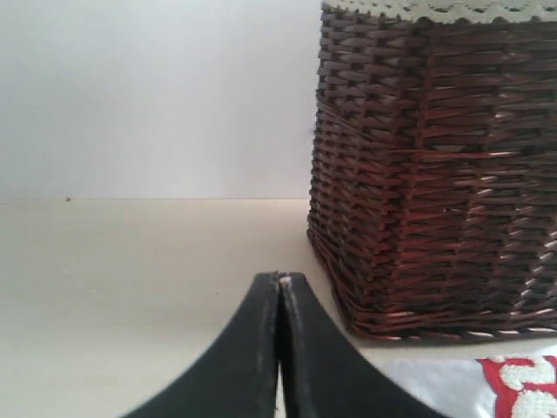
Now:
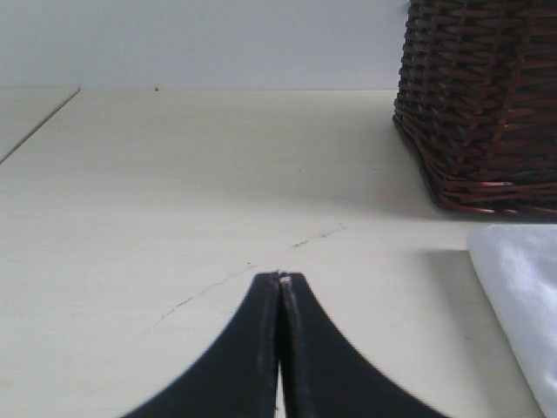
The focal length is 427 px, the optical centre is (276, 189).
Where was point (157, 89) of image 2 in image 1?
[68, 199]
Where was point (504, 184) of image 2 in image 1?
[406, 314]
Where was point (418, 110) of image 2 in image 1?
[327, 232]
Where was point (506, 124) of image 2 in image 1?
[401, 264]
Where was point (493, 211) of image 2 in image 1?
[399, 338]
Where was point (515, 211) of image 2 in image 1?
[419, 337]
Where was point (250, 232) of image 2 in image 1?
[160, 380]
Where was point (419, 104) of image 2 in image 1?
[327, 227]
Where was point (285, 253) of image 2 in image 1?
hidden
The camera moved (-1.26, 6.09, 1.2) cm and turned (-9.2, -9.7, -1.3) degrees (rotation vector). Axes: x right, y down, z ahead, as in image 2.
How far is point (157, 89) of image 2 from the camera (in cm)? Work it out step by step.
Match in image 1: (68, 199)
Lens distortion: small
With the camera's turn undone = (68, 199) rotated by (9.2, 9.7, 1.3) degrees = (151, 128)
Disparity in y = 128 − 89 = 39 px
Pixels from centre = 128 − 189 = -61 px
Depth = (focal length × move down − pixels from centre × move ahead) ÷ disparity = (427 × 6.09 − (-61) × 1.2) ÷ 39 = (2600.43 − (-73.2)) ÷ 39 = 2673.63 ÷ 39 = 68.6 cm
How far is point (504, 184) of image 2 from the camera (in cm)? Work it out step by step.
Match in image 1: (406, 314)
Lens distortion: small
With the camera's turn undone = (406, 314) rotated by (9.2, 9.7, 1.3) degrees = (482, 252)
Disparity in y = 252 − 184 = 68 px
Pixels from centre = 252 − 189 = 63 px
Depth = (focal length × move down − pixels from centre × move ahead) ÷ disparity = (427 × 6.09 − 63 × 1.2) ÷ 68 = (2600.43 − 75.6) ÷ 68 = 2524.83 ÷ 68 = 37.1 cm
